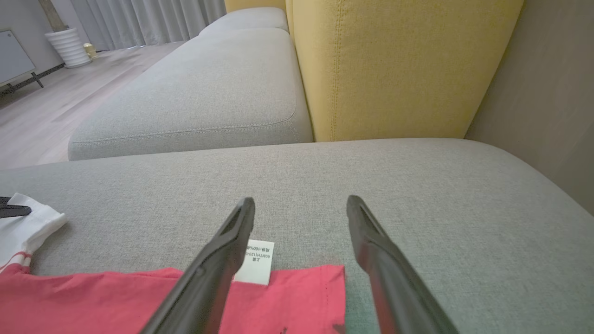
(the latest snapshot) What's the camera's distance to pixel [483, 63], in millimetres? From where the picture was taken, pixel [483, 63] is about 357 mm away.
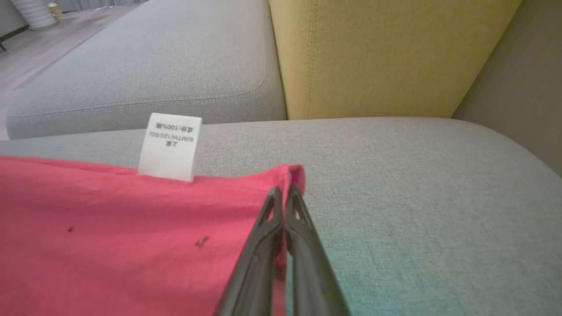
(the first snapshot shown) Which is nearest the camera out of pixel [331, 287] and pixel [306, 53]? In the comparison between pixel [331, 287] and pixel [306, 53], the closer to the camera is pixel [331, 287].
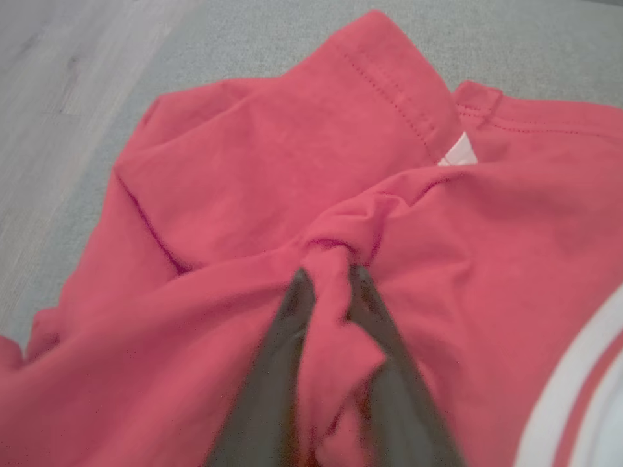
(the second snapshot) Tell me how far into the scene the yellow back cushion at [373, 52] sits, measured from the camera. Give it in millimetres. The yellow back cushion at [373, 52] is at a depth of 288 mm.
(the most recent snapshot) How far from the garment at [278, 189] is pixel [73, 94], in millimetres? Taking depth into account, pixel [73, 94] and the garment at [278, 189] are 873 mm apart.
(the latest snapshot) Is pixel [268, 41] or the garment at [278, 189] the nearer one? Of pixel [268, 41] and the garment at [278, 189], the camera is closer to the garment at [278, 189].
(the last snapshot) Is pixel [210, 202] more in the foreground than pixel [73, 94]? Yes
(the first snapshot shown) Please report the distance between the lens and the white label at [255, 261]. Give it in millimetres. Along the camera's viewing axis, the white label at [255, 261] is 174 mm out.
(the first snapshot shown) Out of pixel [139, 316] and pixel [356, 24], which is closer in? Of the two, pixel [139, 316] and pixel [356, 24], the one nearest the camera is pixel [139, 316].
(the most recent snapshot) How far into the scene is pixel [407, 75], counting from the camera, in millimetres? The picture puts pixel [407, 75] at a depth of 113 mm.
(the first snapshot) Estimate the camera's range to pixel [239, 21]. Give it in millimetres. Along the camera's viewing axis, pixel [239, 21] is 1497 mm out.
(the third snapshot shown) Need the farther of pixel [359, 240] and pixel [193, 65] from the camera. Out of pixel [359, 240] and pixel [193, 65], the one further from the camera is pixel [193, 65].
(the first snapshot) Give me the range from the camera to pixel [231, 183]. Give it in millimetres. Pixel [231, 183] appears at a camera distance of 270 mm.
